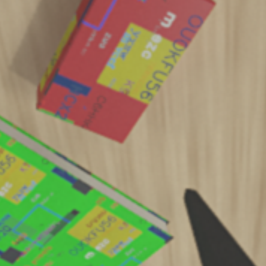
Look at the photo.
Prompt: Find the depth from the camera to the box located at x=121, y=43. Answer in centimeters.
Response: 19.7

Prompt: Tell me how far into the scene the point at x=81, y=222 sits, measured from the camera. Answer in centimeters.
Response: 26.2

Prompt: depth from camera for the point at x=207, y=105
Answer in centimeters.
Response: 24.7

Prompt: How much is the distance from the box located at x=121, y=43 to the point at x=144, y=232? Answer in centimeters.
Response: 11.9

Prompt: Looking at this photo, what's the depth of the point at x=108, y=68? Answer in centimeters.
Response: 20.2

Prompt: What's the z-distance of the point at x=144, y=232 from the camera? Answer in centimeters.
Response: 27.3

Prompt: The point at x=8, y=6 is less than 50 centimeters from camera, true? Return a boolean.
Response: true

